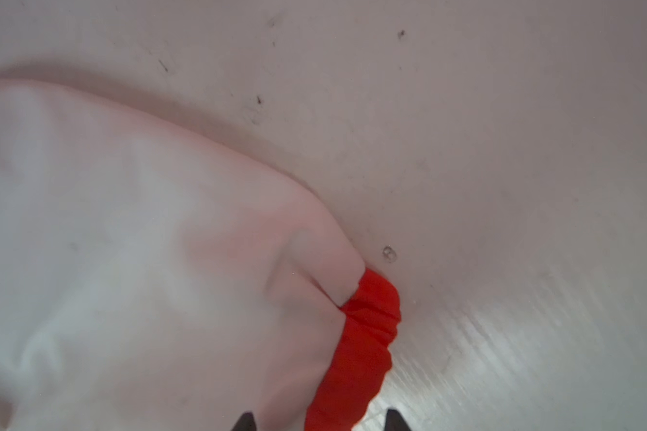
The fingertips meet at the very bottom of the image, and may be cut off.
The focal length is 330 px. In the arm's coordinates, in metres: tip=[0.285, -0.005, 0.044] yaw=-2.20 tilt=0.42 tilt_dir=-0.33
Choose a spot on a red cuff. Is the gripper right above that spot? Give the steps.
Red cuff: pixel (351, 372)
Where the gripper would land: (335, 395)
Error right in the picture: about 0.005 m
Error up in the picture: about 0.007 m
Picture right, in the arm's axes = (cos(yaw), sin(yaw)) = (cos(-2.20), sin(-2.20)) = (-0.589, -0.808)
Picture up, in the arm's axes = (-sin(yaw), cos(yaw)) = (0.808, -0.589)
Move = error right * picture right + error up * picture up = 0.005 * (-0.589, -0.808) + 0.007 * (0.808, -0.589) = (0.003, -0.008) m
Target = tip + move = (0.285, -0.005) + (0.003, -0.008) = (0.288, -0.013) m
Length of the move = sqrt(0.003^2 + (-0.008)^2) = 0.009 m
Lined up (within 0.02 m)? 0.009 < 0.02, so yes
